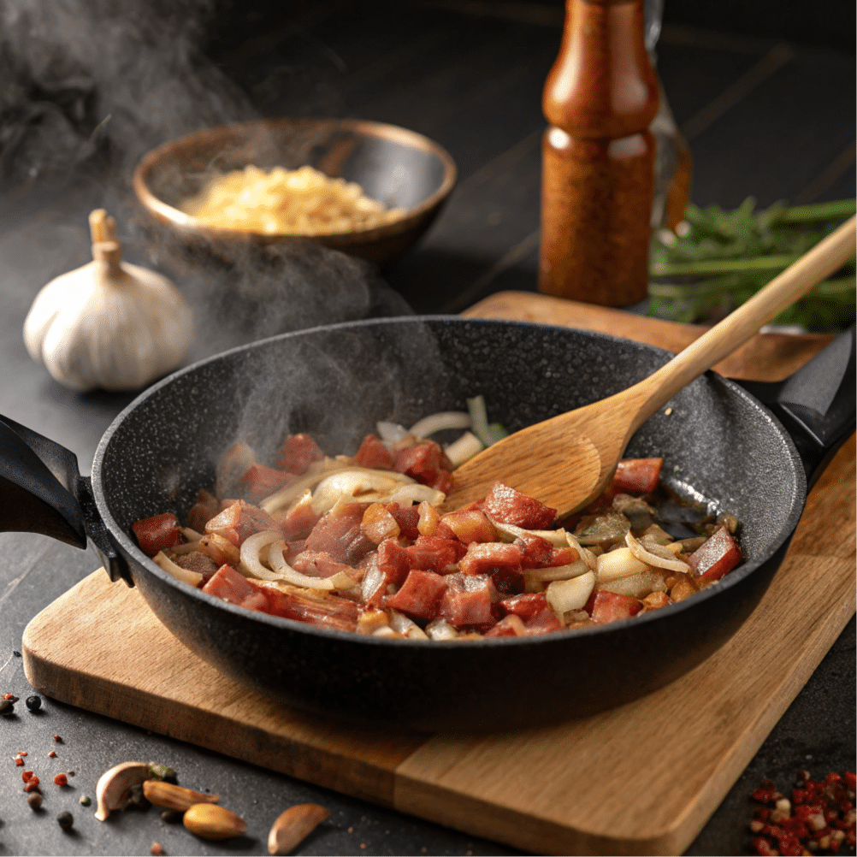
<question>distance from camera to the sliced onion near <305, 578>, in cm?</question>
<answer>54.6</answer>
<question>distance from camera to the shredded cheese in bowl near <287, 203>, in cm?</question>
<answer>75.8</answer>
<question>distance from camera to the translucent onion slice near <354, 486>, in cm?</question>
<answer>59.4</answer>
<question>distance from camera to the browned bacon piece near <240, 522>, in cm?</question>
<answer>56.5</answer>
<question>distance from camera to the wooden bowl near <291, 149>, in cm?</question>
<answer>84.7</answer>
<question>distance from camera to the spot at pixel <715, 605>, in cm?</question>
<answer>48.6</answer>
